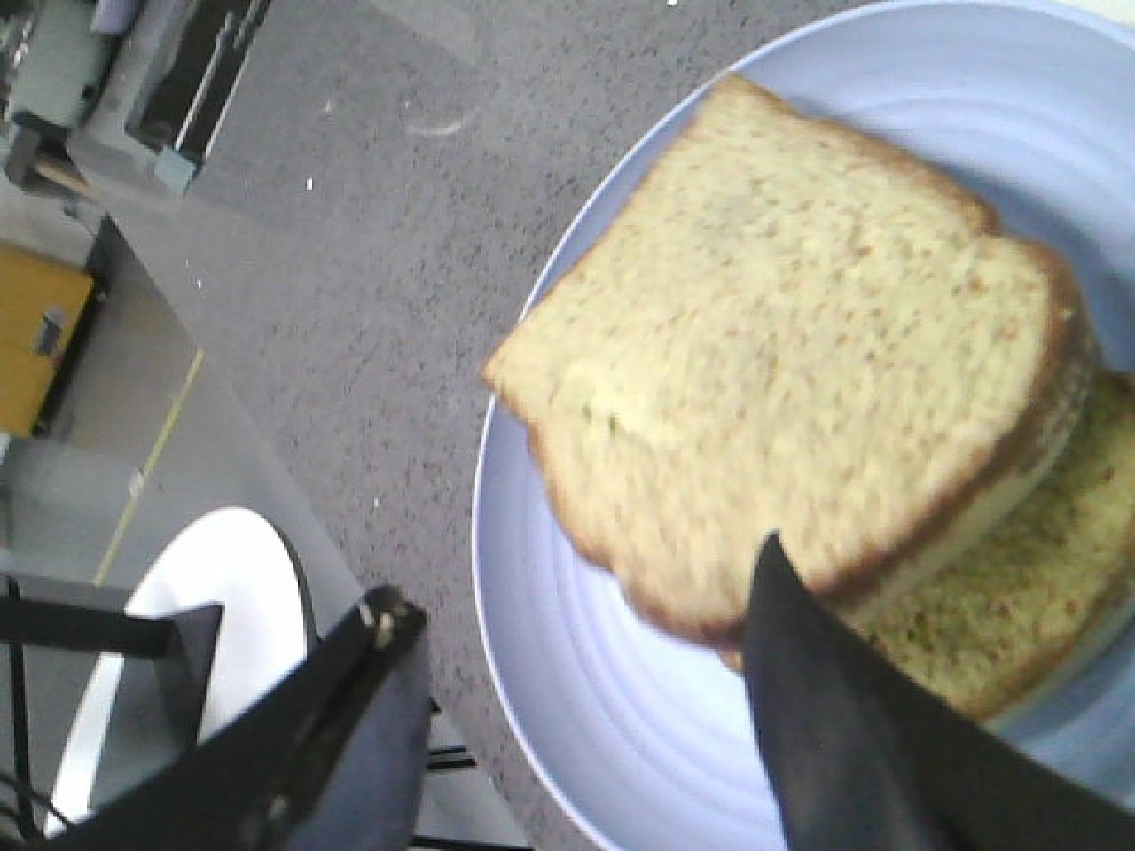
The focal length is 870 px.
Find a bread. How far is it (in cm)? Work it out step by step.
Location: (802, 344)
Endpoints: (625, 588), (957, 184)
Size in pixels = sqrt((957 - 625)**2 + (588 - 184)**2) = 523 px
Actual size ~ 10.3 cm
Depth = focal length * actual size / size in pixels = 870 * 10.3 / 523 = 17.1 cm
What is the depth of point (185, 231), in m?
0.813
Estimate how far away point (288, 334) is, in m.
0.541
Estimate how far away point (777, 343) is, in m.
0.180
